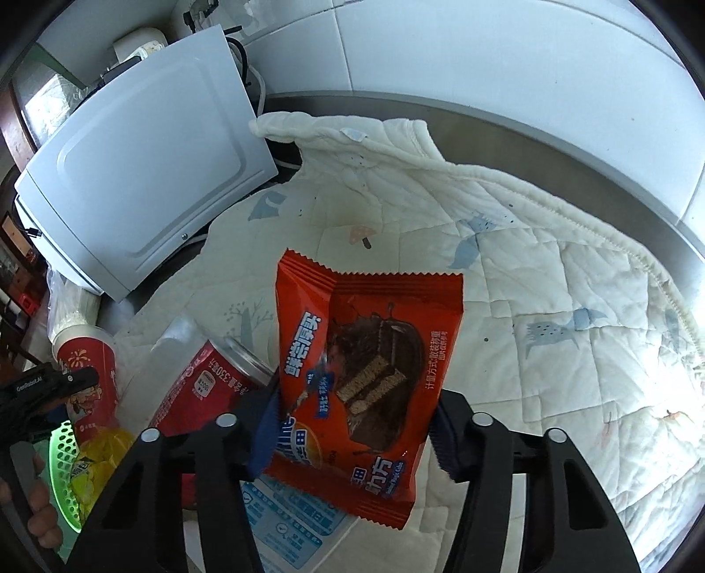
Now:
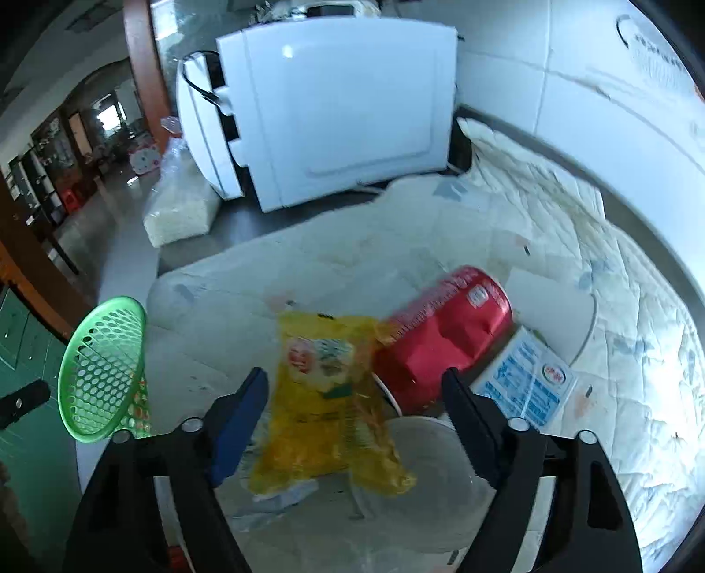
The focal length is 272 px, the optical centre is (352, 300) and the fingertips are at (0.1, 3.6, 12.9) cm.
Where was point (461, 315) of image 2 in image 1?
[187, 412]
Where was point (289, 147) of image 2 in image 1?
[102, 242]
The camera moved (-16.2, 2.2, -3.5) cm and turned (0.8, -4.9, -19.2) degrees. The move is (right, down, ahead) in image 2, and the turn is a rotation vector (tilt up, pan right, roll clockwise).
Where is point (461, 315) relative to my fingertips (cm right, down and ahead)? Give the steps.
In image 1: (187, 412)
Lens distortion: too large to triangulate
Depth ≈ 16.0 cm
Right of the camera ≈ 6.8 cm
Down from the camera ≈ 1.0 cm
From the fingertips = (right, down, depth) - fingertips = (6.8, 1.0, 16.0) - (0.1, 3.6, 12.9) = (6.7, -2.6, 3.1) cm
If I closed now, would that point be between the fingertips? no
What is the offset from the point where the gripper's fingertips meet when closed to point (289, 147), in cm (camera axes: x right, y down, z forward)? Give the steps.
In image 1: (102, 242)
Lens distortion: too large to triangulate
Depth ≈ 27.4 cm
Right of the camera ≈ -7.3 cm
Down from the camera ≈ -17.8 cm
From the fingertips = (right, down, depth) - fingertips = (-7.3, -17.8, 27.4) - (0.1, 3.6, 12.9) = (-7.4, -21.4, 14.5) cm
If I closed now, would that point be between the fingertips? no
